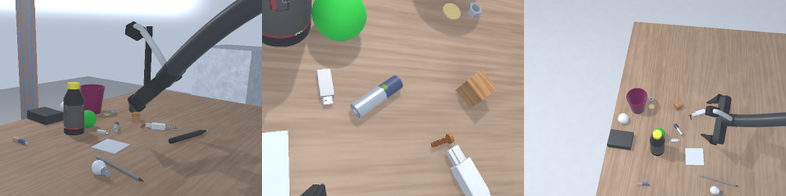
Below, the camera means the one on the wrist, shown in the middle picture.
How far back from the lens is the plug at pixel (326, 85) in mm? Roughly is fine. Return JSON. -> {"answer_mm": 253}
How much distance separates the camera from the block at pixel (475, 89) in mm? Roughly is fine. Return JSON. -> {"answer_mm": 271}
quick q: the ball at pixel (338, 14) under 99 millimetres from the cam? Return JSON. -> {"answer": false}
Distance of the battery at pixel (376, 96) relative to the surface at (501, 98) in mm? Roughly is fine. Return JSON. -> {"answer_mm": 144}
Need depth of the bolt at pixel (444, 140) from the camera. Give it in mm. Roughly is fine. Return JSON. -> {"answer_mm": 263}
